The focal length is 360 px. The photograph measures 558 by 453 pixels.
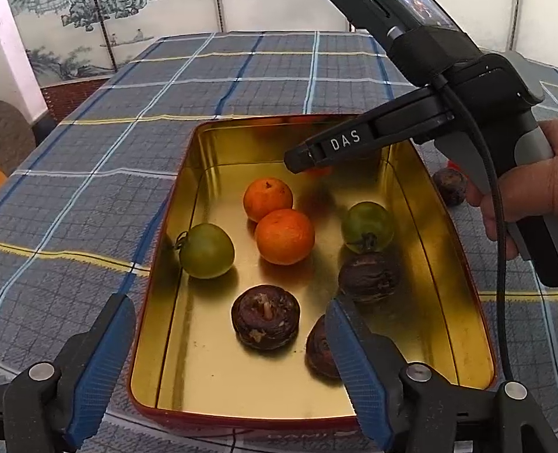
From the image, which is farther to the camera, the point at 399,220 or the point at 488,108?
the point at 399,220

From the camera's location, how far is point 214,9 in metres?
1.060

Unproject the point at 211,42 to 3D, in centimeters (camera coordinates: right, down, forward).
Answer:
(-11.7, -34.2, 59.6)

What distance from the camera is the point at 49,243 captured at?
0.879 feet

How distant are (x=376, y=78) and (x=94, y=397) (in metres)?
0.488

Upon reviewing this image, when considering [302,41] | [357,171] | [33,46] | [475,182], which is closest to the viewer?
[475,182]

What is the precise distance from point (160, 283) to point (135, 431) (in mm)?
90

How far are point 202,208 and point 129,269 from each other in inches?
3.06

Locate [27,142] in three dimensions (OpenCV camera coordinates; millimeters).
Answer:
(-1165, -386, 1340)

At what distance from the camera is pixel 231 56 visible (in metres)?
0.534

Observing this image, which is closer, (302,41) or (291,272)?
(291,272)

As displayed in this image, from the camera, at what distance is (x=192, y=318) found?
0.222 meters

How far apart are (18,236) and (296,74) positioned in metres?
0.402

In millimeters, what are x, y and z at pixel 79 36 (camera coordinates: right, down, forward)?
(-811, -795, 1169)

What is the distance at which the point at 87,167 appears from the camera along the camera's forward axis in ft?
1.127

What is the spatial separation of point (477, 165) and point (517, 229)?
0.135 ft

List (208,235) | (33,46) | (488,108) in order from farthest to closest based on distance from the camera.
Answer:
(33,46) > (208,235) > (488,108)

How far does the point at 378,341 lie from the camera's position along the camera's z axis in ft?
0.304

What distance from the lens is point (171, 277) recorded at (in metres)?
0.219

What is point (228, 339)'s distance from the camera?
0.212 metres

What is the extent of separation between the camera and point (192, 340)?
0.211m

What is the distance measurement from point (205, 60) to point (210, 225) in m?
0.406

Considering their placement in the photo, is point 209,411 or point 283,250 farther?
point 283,250
